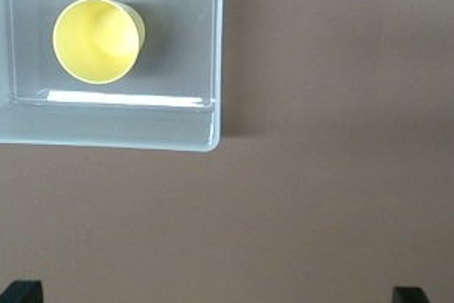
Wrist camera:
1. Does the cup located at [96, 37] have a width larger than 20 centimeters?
Nope.
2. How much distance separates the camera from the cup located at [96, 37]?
560 millimeters.
